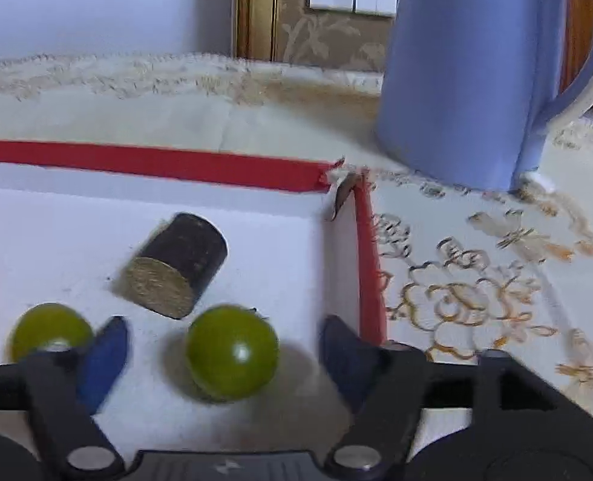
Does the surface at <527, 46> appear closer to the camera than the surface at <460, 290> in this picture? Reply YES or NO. NO
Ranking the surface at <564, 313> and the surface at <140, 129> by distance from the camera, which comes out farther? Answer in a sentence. When the surface at <564, 313> and the surface at <140, 129> are compared by camera distance, the farther is the surface at <140, 129>.
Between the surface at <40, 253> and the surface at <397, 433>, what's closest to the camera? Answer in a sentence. Weighing the surface at <40, 253> against the surface at <397, 433> for camera distance, the nearer is the surface at <397, 433>.
